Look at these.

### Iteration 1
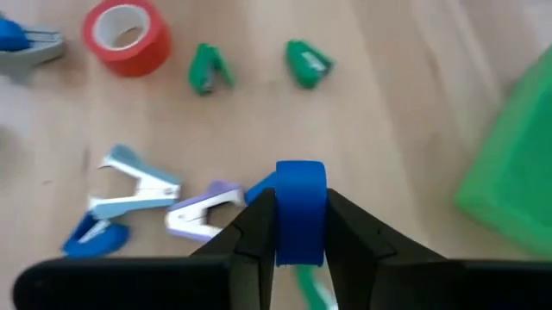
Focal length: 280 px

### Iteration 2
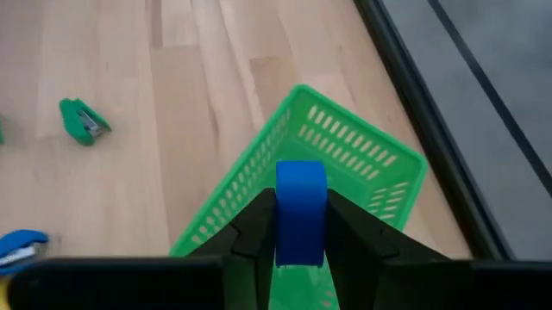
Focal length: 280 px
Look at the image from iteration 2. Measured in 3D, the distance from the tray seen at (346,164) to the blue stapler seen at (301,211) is 6.3 inches.
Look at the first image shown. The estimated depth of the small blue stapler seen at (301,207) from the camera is 3.8 inches.
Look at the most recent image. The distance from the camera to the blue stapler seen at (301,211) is 3.7 inches.
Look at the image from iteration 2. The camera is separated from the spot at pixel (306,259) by 3.9 inches.
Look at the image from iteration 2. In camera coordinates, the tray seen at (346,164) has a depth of 9.6 inches.
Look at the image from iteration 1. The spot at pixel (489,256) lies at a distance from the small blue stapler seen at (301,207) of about 6.8 inches.
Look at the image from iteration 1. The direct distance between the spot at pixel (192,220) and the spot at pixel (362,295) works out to 5.6 inches.
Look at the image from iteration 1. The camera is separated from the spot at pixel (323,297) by 6.9 inches.
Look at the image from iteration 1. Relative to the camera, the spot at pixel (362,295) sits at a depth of 2.6 inches.
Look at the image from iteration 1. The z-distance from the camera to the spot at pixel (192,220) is 7.4 inches.
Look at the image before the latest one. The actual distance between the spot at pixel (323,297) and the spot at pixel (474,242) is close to 4.5 inches.
